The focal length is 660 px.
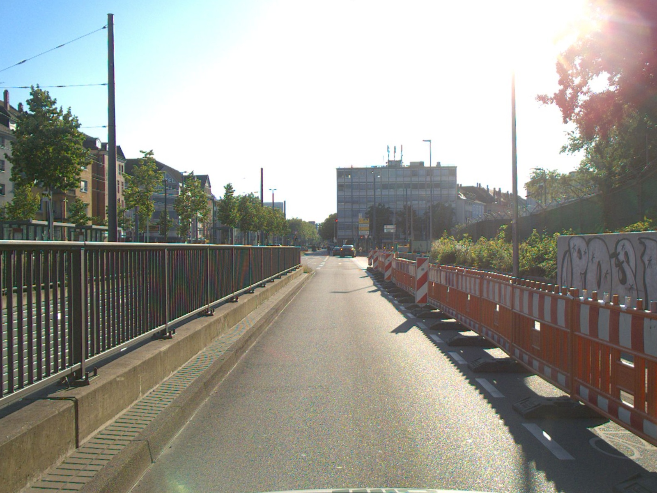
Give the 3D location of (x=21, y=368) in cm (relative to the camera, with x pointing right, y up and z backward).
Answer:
(-184, -70, -404)

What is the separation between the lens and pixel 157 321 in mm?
7074

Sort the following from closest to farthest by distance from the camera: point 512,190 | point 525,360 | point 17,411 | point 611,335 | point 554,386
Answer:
1. point 17,411
2. point 611,335
3. point 554,386
4. point 525,360
5. point 512,190

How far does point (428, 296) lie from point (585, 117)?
2820 cm

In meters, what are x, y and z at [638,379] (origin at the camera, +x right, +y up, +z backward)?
(2.36, -0.97, -4.99)

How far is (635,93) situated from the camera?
946 inches

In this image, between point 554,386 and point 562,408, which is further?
point 554,386

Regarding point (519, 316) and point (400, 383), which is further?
point (519, 316)

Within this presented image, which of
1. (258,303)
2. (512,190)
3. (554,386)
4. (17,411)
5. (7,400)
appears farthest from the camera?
(512,190)

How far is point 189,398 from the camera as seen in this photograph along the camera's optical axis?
6.01 metres

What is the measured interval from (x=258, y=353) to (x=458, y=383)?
3.18 meters

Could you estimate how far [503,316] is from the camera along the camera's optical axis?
9.16 metres

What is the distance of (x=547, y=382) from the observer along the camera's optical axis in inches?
293

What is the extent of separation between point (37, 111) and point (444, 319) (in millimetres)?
13054

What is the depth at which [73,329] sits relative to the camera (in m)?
4.89

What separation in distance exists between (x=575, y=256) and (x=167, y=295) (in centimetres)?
946

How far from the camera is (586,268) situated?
13192 millimetres

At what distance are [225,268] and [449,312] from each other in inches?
192

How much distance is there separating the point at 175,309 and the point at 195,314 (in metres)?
1.10

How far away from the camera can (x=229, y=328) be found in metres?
10.4

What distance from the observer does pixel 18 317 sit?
403cm

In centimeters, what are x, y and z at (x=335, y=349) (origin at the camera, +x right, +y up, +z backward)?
(11, -145, -974)

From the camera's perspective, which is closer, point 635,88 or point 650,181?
point 650,181
